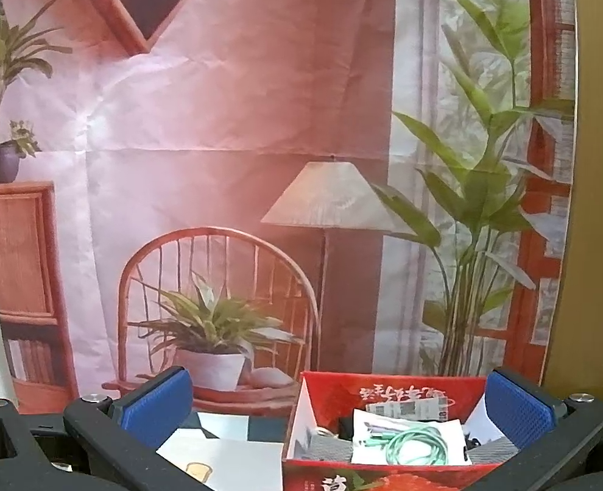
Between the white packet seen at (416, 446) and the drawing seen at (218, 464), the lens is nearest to the white packet.
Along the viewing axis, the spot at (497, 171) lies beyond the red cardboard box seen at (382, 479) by 345 millimetres.
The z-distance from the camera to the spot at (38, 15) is 713 millimetres.
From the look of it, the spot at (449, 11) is 717 millimetres from the camera.
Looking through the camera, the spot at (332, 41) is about 735 millimetres away.
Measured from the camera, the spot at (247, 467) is 603 millimetres away.
